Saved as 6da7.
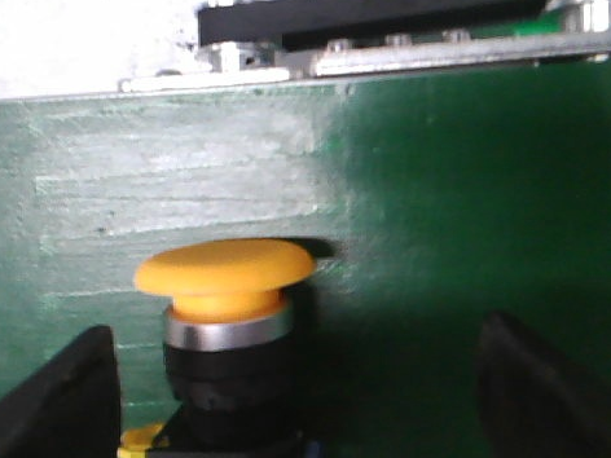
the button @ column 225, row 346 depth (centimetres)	14.1
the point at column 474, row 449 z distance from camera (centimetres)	16.1
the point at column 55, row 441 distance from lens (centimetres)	8.7
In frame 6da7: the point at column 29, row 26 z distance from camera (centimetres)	23.7
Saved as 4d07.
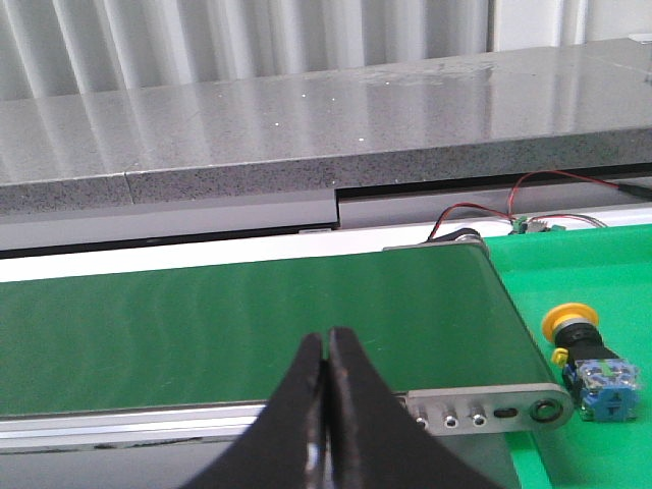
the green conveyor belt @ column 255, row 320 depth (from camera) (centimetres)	32.8
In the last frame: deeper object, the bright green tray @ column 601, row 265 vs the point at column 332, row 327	bright green tray @ column 601, row 265
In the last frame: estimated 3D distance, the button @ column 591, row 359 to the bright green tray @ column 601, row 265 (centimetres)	16.8
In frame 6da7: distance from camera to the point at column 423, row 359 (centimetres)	16.1
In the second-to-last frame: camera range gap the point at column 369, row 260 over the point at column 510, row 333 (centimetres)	5.5
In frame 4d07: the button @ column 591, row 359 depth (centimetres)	31.9
